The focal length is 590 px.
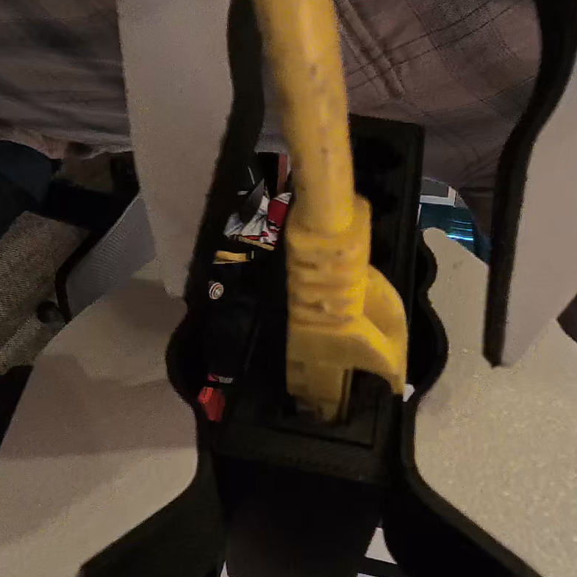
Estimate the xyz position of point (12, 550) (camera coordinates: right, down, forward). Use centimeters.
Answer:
(-3.0, 2.9, 6.5)

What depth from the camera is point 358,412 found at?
0.08 metres

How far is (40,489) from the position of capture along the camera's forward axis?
7.2 cm

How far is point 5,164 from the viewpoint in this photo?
1.632 ft

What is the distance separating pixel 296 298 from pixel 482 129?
29.0 centimetres

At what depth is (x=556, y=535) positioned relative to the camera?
6.5cm

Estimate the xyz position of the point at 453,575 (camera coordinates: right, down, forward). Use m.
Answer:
(0.019, 0.033, 0.067)

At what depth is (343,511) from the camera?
8.1 centimetres

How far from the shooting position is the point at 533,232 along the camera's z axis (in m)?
0.07

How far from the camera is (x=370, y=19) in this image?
0.30 metres

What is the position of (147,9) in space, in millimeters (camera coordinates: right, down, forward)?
(-17, -33, 71)

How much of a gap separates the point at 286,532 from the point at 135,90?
0.07 m

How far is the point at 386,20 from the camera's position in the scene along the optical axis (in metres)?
0.29

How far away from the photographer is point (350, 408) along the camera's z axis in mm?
81
